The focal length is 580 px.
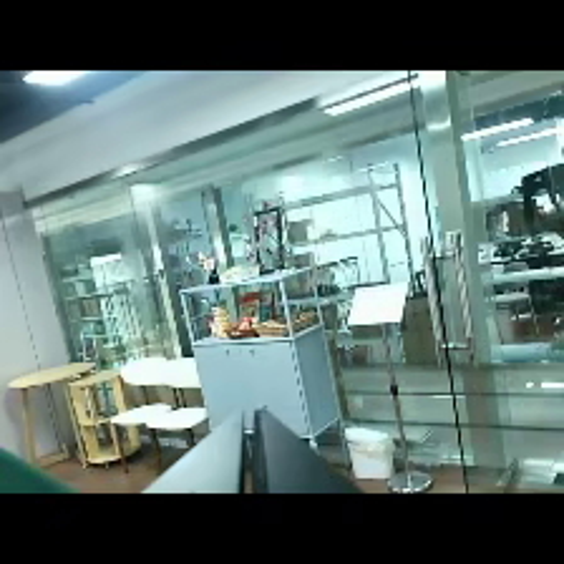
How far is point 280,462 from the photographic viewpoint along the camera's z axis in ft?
0.492

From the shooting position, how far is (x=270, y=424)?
177 mm

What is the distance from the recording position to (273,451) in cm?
15.7

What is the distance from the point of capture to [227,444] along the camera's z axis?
0.527 feet

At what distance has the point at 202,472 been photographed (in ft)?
0.464
